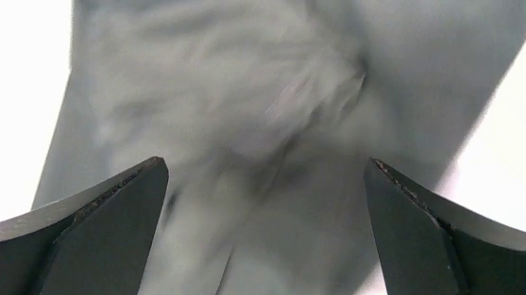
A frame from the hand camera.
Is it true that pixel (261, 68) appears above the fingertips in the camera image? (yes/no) yes
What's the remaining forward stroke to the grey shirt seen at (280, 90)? around 5.5 centimetres
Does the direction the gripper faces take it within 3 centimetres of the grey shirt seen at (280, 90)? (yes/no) yes
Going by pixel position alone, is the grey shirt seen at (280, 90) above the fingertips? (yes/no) yes
